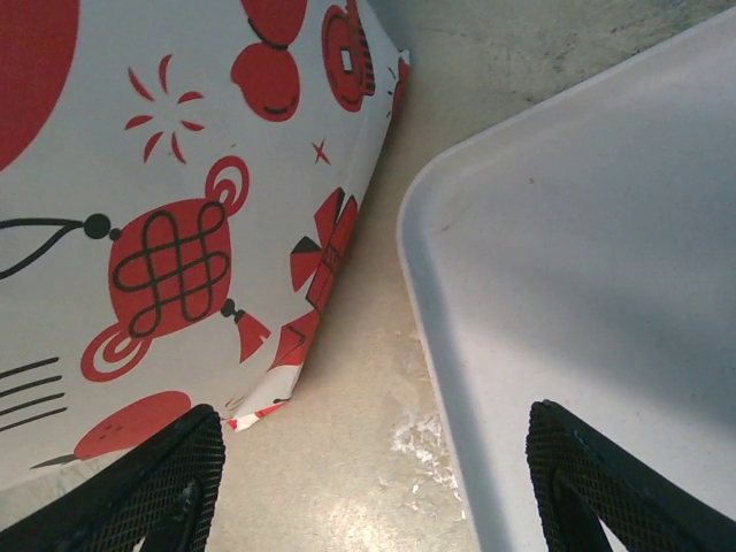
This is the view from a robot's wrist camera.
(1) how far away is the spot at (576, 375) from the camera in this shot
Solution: 0.154m
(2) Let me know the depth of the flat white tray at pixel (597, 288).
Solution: 0.156m
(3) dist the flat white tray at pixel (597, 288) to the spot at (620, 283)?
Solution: 0.007m
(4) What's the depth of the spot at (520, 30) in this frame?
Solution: 0.193m
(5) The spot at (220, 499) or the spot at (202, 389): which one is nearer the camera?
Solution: the spot at (202, 389)
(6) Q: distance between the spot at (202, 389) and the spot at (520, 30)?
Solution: 0.190m
